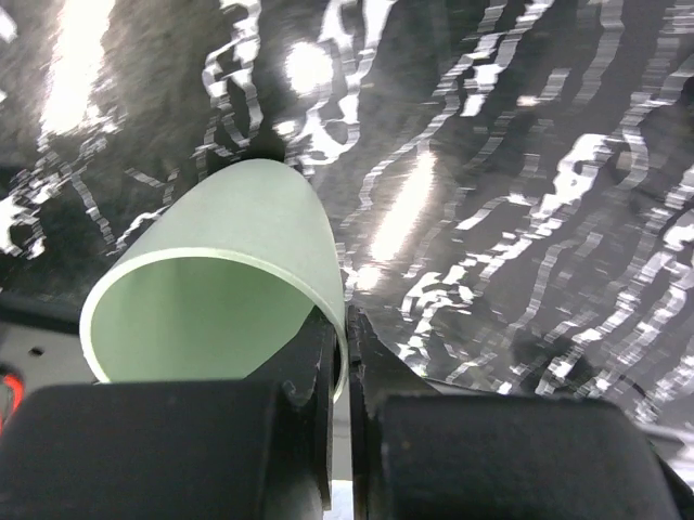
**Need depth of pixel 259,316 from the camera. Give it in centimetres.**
Around 17.9 centimeters

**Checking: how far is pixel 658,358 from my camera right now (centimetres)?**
Around 40.1 centimeters

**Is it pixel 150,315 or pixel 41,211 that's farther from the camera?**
Pixel 41,211

